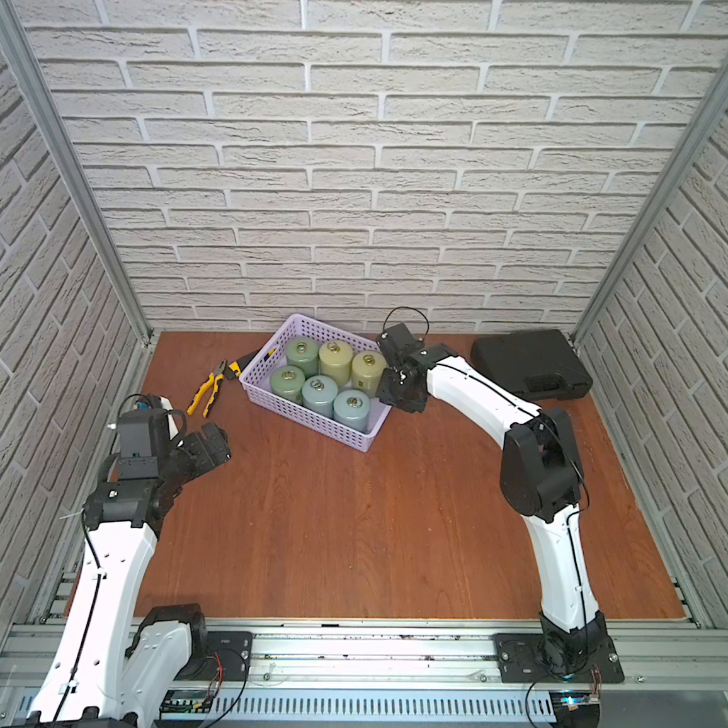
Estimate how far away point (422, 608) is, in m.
0.809
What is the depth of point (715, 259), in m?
0.816
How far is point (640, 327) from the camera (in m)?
1.023
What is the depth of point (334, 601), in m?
0.813
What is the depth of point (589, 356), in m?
1.246
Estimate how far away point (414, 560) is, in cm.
86.1
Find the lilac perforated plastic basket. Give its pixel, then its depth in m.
(256, 377), 1.080 m
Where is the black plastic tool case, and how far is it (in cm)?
(541, 365), 108.9 cm
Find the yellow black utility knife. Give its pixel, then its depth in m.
(237, 366), 1.129 m
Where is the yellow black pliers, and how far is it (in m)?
(224, 371), 1.128 m
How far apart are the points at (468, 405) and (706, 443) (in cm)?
52.3
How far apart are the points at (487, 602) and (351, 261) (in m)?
0.775
